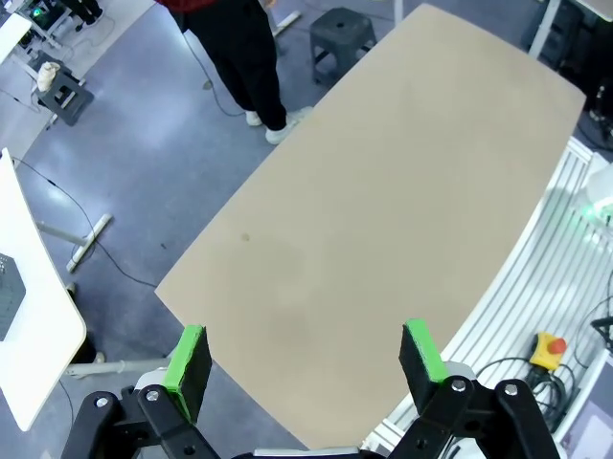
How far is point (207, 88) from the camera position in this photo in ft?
6.99

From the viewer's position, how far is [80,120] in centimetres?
238.6

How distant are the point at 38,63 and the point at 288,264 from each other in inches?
132.82

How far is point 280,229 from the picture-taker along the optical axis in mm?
790

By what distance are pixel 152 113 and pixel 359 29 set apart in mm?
1515

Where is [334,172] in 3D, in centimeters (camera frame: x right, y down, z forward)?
(6.8, -14.7, 80.3)

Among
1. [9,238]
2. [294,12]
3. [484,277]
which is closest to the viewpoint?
[484,277]

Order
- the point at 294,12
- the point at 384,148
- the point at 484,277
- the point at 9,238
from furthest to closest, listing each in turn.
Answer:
the point at 294,12
the point at 9,238
the point at 384,148
the point at 484,277

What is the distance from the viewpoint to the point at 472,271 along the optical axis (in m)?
0.68

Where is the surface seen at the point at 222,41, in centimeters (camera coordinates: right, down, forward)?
(-32.4, -75.9, 118.8)

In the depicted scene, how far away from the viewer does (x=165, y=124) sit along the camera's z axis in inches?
83.57

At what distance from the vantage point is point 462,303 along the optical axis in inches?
26.20

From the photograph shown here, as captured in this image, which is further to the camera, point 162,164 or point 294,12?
point 294,12

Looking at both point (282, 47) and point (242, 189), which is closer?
point (242, 189)

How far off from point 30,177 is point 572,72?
425.7 centimetres

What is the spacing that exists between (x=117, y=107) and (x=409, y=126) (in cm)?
240.2

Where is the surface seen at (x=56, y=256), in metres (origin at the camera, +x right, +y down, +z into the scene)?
(-1.794, 0.155, 2.045)

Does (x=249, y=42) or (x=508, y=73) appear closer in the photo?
(x=508, y=73)

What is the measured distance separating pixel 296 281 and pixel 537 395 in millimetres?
693

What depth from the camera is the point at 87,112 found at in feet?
7.85

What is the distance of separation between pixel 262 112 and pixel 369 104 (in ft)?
3.09

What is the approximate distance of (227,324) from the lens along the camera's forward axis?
2.469 feet

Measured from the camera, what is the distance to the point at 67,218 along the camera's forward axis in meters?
2.10
